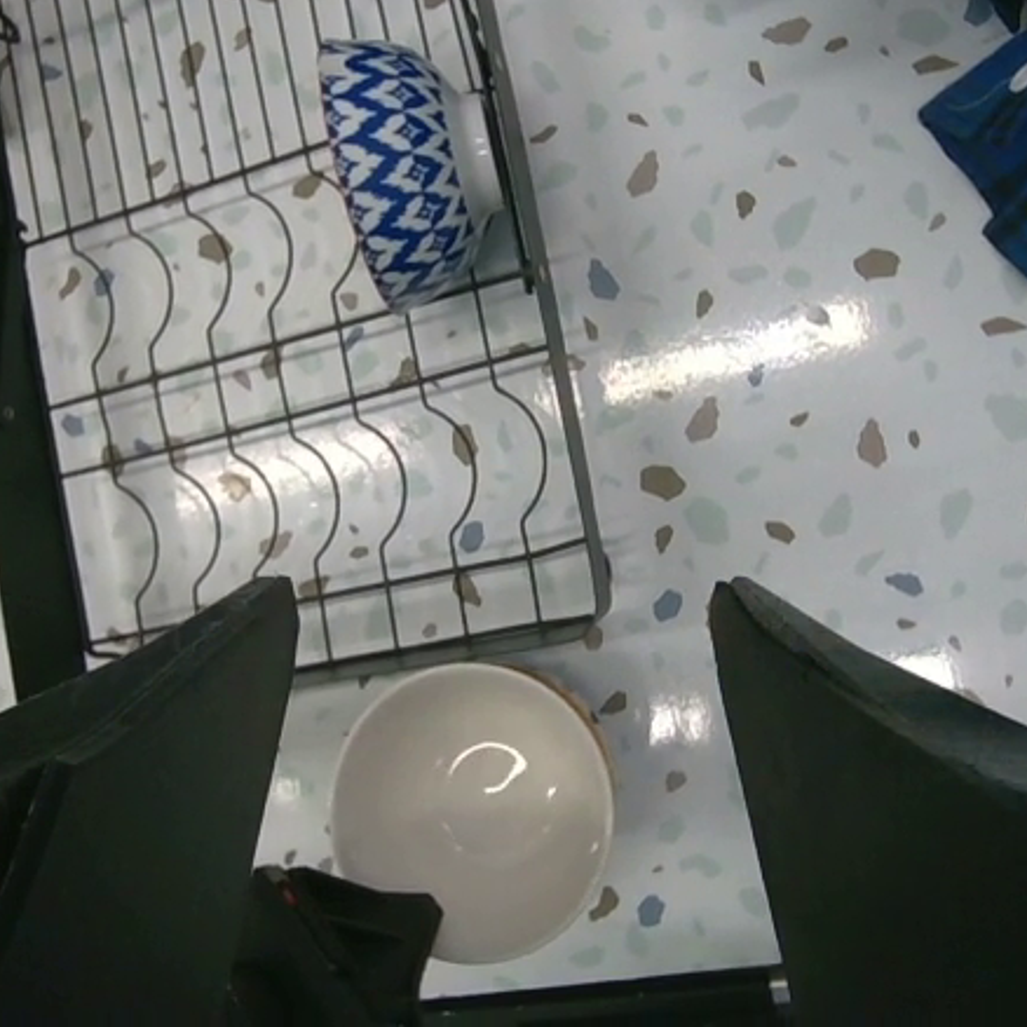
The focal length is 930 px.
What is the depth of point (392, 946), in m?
0.331
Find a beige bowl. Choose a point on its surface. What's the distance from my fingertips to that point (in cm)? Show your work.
Where the fingertips would meet: pixel (499, 590), depth ≈ 14.9 cm
Beige bowl: pixel (472, 786), depth ≈ 45.4 cm
Ahead = object depth - fingertip depth = 45.4 - 14.9 = 30.5 cm
Right of the fingertips ≈ -1.6 cm
Down from the fingertips ≈ 13.4 cm
Straight-line distance = √(ahead² + right² + down²) = √(30.5² + (-1.6)² + 13.4²) = 33.4 cm
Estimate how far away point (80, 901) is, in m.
0.076
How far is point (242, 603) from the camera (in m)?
0.127
